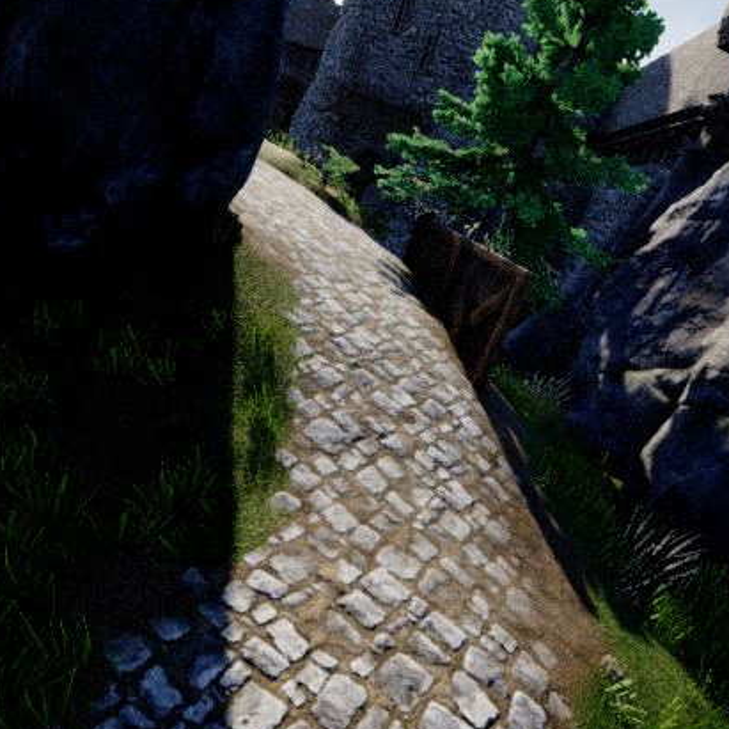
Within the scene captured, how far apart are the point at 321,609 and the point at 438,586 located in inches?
44.4

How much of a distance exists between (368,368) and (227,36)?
13.4 feet

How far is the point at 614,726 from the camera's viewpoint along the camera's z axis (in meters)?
4.56

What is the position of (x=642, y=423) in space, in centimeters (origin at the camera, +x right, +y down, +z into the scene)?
(555, 118, 1087)

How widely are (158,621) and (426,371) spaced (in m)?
5.09

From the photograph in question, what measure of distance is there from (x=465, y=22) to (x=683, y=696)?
28.7 metres

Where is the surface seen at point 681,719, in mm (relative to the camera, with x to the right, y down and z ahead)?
(2996, 3344, 5022)

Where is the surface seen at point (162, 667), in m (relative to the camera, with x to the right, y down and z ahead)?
(-1.37, 2.08, 3.91)

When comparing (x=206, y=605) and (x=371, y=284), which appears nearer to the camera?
(x=206, y=605)

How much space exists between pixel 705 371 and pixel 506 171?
632cm

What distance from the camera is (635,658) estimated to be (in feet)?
18.0

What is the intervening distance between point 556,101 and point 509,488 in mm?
9885

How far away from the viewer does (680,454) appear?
9.82m

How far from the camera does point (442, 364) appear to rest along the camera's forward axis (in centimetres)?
881

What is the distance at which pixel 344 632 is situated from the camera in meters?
4.46

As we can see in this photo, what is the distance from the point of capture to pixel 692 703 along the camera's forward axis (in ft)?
17.4

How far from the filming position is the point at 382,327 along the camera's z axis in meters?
8.97

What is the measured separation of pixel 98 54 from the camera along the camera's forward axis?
5.23 m

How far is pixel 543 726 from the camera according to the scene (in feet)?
13.9

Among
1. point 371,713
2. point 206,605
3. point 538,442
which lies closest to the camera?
point 371,713

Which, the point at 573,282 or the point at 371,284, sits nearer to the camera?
the point at 371,284

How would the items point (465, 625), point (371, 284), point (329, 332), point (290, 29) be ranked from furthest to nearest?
1. point (290, 29)
2. point (371, 284)
3. point (329, 332)
4. point (465, 625)

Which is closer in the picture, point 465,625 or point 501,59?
point 465,625
